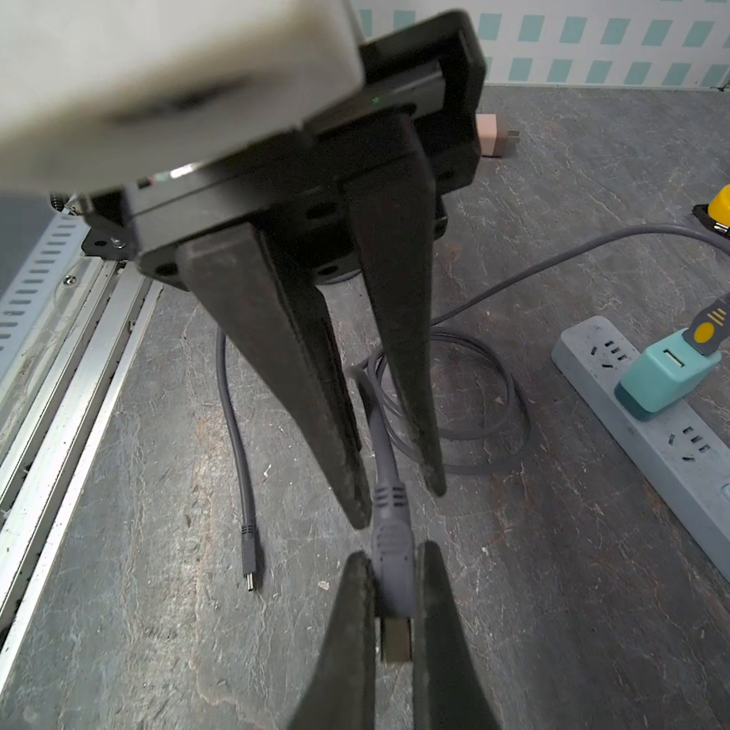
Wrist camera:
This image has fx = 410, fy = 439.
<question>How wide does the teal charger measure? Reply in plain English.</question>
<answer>To fit around the teal charger, the fingers should spread 3 centimeters.</answer>
